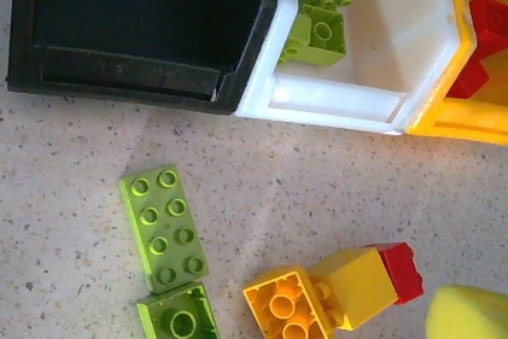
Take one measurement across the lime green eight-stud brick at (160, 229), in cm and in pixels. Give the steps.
True size ≈ 3.3 cm
Opposite edges: (135, 237), (193, 220)
Size in the image = √((193 − 135)² + (237 − 220)²) = 60 px
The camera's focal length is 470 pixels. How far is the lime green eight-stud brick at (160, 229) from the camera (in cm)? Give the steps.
Distance = focal length × true size / size in the image = 470 × 3.3 / 60 = 25.9 cm
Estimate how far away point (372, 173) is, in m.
0.322
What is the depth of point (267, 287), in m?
0.256
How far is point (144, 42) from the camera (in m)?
0.280
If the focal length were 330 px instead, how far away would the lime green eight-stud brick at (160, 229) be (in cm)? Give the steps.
Distance = focal length × true size / size in the image = 330 × 3.3 / 60 = 18.1 cm
